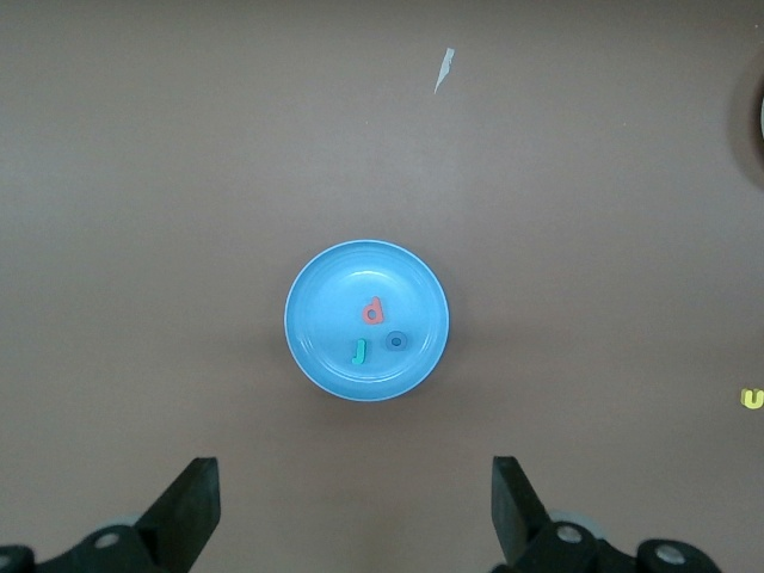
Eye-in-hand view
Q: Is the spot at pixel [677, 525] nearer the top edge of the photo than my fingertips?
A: No.
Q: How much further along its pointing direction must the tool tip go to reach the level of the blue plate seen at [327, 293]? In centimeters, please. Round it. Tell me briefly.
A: Roughly 41 cm.
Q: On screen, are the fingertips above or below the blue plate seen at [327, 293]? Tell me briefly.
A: In the frame, the fingertips are below the blue plate seen at [327, 293].
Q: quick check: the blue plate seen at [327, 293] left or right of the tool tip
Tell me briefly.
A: Confirmed: left.
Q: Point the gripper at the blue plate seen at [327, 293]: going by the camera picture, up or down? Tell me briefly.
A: Move up in the image.
